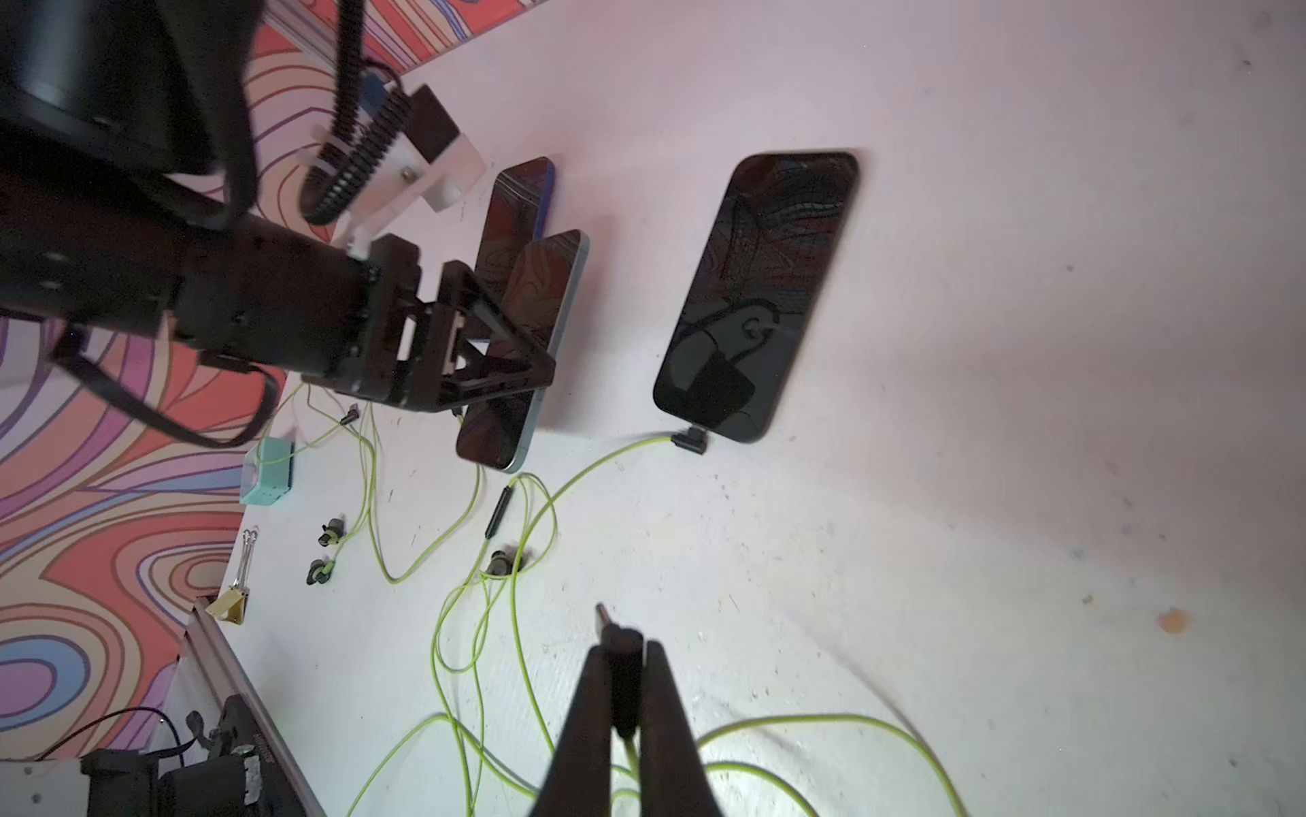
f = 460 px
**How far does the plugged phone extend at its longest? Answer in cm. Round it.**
About 15 centimetres

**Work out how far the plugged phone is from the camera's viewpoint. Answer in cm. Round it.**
About 25 centimetres

